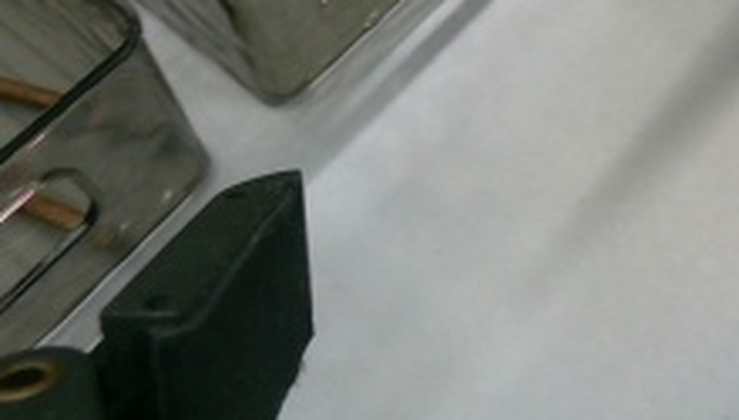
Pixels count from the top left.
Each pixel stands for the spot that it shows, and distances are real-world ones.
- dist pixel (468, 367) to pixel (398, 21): 12.5 centimetres
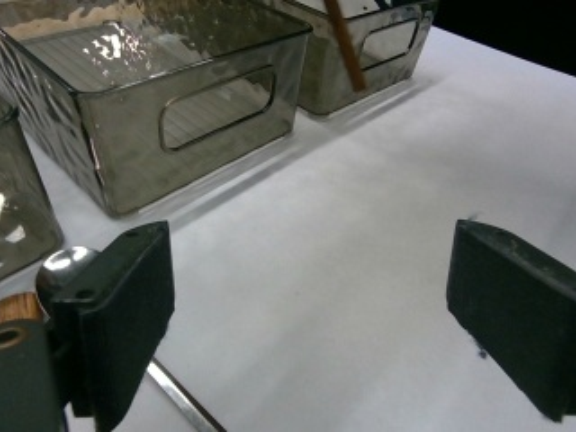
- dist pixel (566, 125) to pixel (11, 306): 44.2 centimetres
